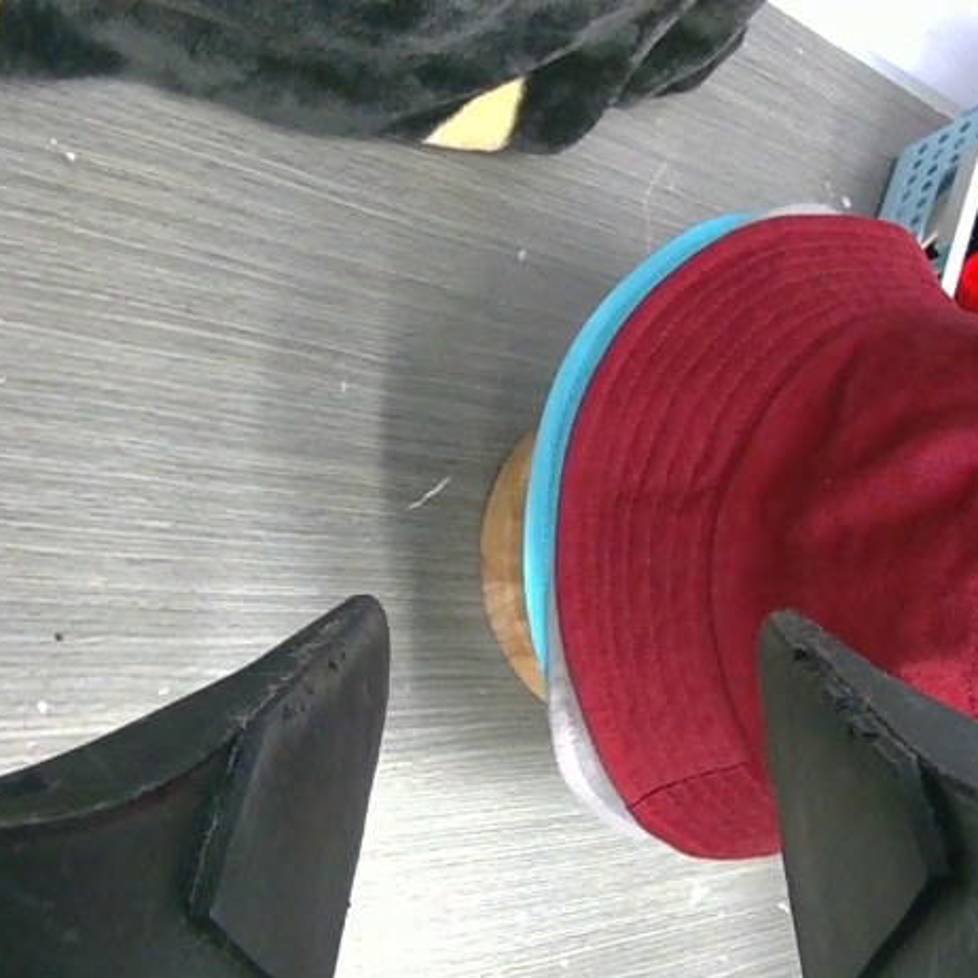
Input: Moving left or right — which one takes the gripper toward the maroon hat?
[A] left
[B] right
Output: [B]
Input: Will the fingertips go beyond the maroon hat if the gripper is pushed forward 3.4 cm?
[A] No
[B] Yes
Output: [A]
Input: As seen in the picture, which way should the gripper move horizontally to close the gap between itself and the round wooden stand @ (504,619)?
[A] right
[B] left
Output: [B]
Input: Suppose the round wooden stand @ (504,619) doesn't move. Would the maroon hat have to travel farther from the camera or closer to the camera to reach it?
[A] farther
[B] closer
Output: [A]
